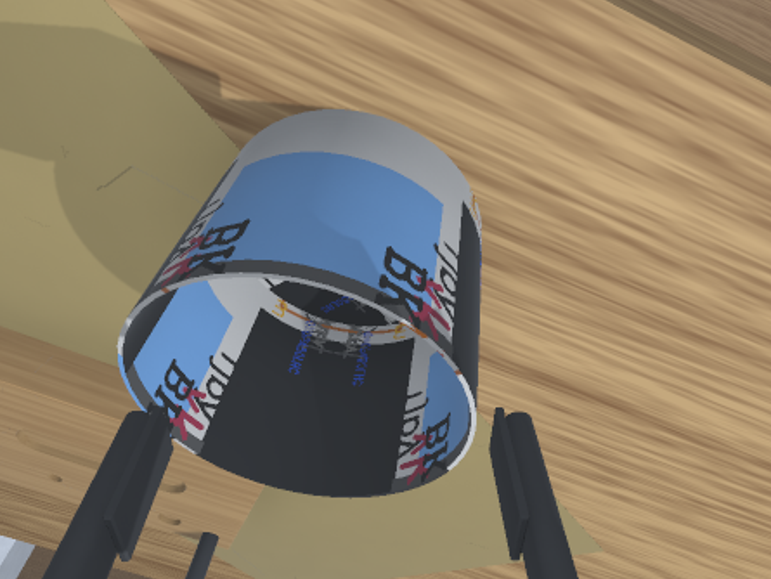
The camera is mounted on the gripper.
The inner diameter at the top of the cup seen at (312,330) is 4 inches.
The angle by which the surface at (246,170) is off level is 88°.
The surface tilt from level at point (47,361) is 90°.
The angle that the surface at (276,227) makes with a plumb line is 1°.
